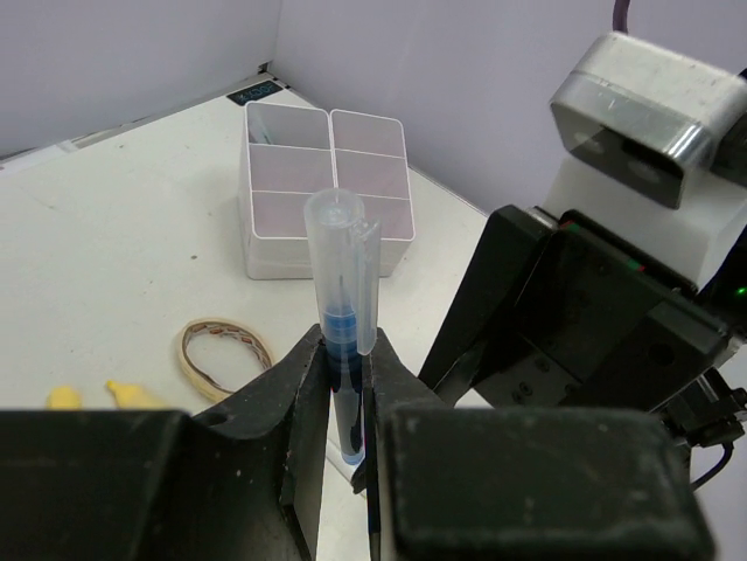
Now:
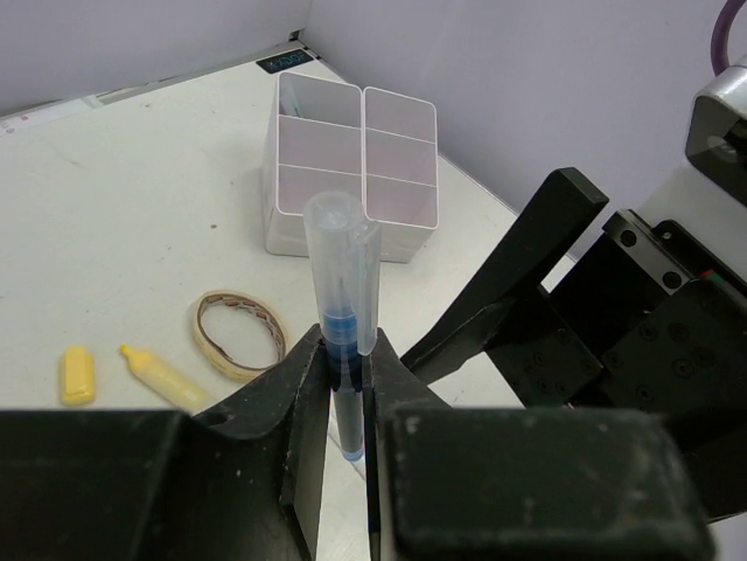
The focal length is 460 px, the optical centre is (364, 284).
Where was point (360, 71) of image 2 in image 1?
[326, 96]
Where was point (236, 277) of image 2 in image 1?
[219, 305]
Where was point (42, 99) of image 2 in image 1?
[17, 149]
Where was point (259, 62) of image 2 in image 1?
[230, 96]
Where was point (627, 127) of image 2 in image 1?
hidden
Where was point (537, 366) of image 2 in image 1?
moved
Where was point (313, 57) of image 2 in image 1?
[282, 87]
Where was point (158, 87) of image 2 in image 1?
[131, 127]
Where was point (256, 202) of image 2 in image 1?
[234, 230]
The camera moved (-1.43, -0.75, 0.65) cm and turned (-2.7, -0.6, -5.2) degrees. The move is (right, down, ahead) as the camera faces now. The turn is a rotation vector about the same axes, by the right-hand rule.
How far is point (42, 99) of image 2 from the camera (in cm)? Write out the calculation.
Same point in image 1: (17, 149)
Lens distortion: small
Without the rotation = (17, 149) rotated by (2.7, 0.6, 5.2) degrees = (34, 95)
Shift in x = 34 - 42 = -8 px, too small to triangulate
Depth ≈ 53.6 cm
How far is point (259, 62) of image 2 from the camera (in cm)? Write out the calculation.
Same point in image 1: (230, 96)
Lens distortion: small
Without the rotation = (230, 96) rotated by (2.7, 0.6, 5.2) degrees = (251, 59)
Shift in x = 251 - 259 = -8 px, too small to triangulate
Depth ≈ 71.7 cm
